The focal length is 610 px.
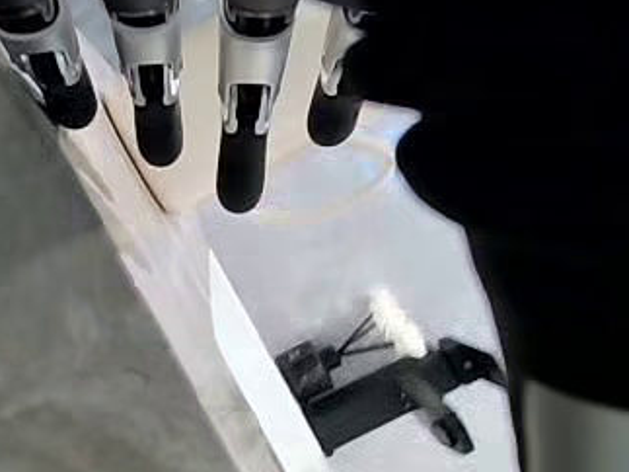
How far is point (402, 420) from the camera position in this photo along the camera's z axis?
70.5cm

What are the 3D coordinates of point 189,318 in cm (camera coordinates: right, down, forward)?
(-3.9, 2.6, 18.6)

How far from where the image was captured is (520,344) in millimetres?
77

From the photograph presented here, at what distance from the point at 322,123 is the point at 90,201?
0.250 ft

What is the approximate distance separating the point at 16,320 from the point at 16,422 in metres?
0.025

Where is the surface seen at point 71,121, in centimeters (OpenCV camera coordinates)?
(-5.7, -2.7, 13.6)

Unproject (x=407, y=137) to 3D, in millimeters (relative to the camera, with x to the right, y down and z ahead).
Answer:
(11, -12, 78)

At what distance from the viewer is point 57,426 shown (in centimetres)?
13.5

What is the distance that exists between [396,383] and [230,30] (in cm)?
53.8

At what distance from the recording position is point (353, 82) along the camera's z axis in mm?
82

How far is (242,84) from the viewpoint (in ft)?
0.492

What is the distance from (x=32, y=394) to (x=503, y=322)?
4.18 inches

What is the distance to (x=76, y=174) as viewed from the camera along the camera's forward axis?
12.8 centimetres

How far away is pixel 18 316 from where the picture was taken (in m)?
0.129

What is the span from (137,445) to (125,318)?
3.1 cm

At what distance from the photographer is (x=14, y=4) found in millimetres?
98

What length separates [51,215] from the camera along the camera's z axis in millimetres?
127

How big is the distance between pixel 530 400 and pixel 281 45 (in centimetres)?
9.4
